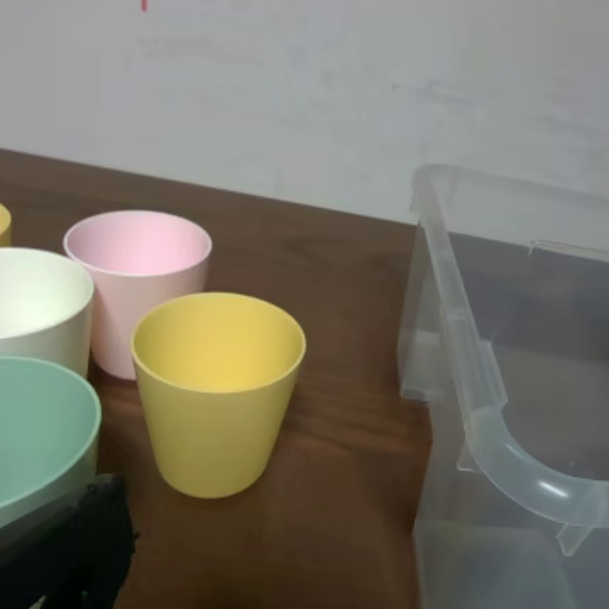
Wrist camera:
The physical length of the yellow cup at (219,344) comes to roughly 10cm.
